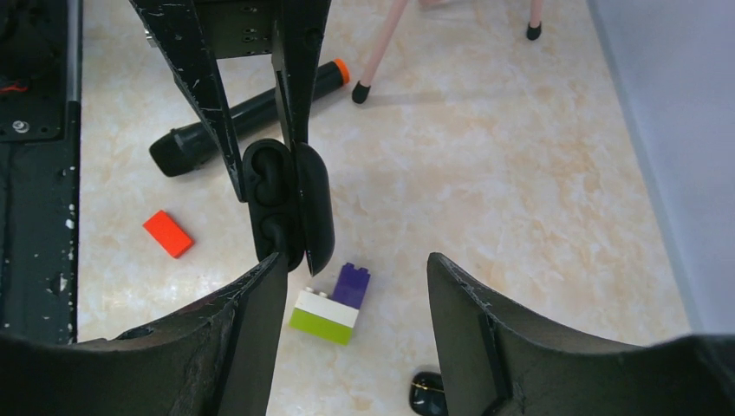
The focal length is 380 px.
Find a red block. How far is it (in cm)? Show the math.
Position in the image: (174, 240)
Edges: (152, 216), (185, 251)
Size in the image = sqrt((185 - 152)^2 + (251 - 216)^2) = 48 px
True size ≈ 5.2 cm
Depth = focal length * true size / size in the image = 380 * 5.2 / 48 = 41.2 cm
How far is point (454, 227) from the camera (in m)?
0.457
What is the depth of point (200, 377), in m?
0.069
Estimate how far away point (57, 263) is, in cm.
38.6
